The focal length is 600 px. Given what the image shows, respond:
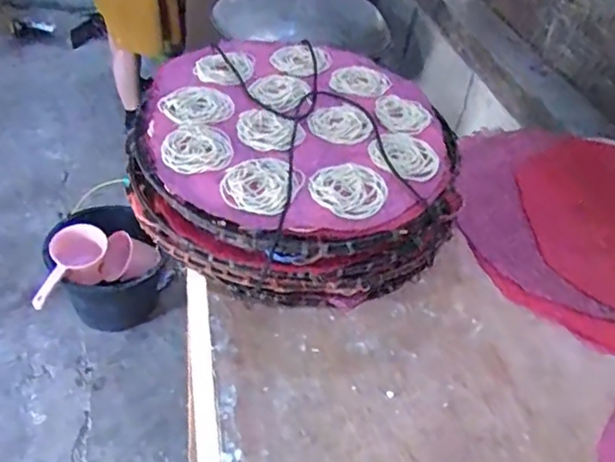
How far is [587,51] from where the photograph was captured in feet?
4.22

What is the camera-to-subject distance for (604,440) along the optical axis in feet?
1.82

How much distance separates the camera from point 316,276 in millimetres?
571

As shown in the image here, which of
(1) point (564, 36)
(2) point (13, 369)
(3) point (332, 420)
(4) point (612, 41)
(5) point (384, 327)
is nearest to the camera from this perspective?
(3) point (332, 420)

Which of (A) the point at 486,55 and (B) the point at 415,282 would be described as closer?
(B) the point at 415,282

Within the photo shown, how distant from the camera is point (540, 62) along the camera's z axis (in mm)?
1381

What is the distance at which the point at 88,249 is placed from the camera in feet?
5.29

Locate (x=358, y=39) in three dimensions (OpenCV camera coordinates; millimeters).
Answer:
(116, -442, 1383)

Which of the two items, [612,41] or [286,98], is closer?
[286,98]

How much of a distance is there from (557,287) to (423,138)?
0.729 ft

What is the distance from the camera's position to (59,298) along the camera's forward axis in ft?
5.71

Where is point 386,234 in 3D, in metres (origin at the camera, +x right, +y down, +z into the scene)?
(0.074, 0.004, 0.564)

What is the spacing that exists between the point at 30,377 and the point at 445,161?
55.91 inches

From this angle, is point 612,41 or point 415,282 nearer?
point 415,282

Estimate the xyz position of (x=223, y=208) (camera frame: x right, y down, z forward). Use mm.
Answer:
(-79, -21, 556)

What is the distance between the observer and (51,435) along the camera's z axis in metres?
1.51

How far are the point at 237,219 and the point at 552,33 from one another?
111.9 cm

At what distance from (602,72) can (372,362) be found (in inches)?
37.91

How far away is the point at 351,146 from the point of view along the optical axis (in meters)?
0.63

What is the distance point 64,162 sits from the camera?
2495 millimetres

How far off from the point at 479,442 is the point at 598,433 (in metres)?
0.12

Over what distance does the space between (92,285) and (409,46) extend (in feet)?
3.62

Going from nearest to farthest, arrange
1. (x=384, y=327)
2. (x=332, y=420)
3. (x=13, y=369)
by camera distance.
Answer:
(x=332, y=420)
(x=384, y=327)
(x=13, y=369)
